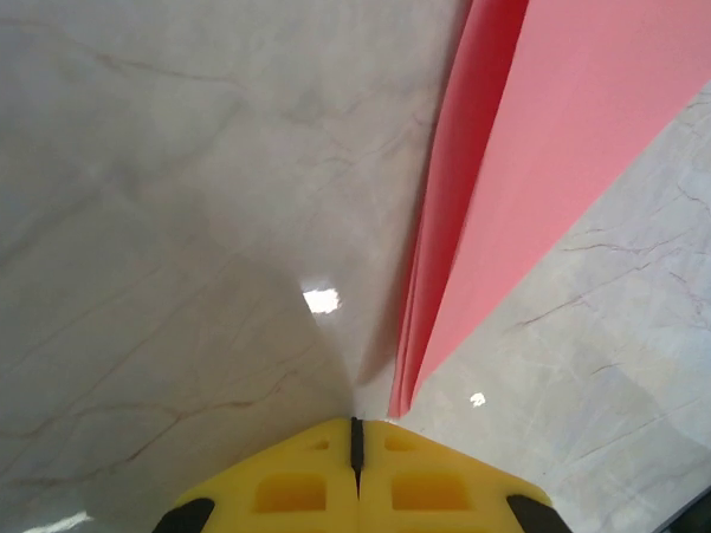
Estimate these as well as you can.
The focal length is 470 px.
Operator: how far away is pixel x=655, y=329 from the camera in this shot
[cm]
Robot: 16.2 cm.
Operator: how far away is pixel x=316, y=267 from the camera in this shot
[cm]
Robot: 7.6 cm.
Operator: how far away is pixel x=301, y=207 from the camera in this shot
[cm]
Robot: 7.1 cm.
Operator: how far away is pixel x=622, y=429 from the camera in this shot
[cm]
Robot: 17.8 cm.
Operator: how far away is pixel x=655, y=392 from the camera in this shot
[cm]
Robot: 18.4 cm.
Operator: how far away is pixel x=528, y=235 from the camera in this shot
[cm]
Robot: 10.4 cm.
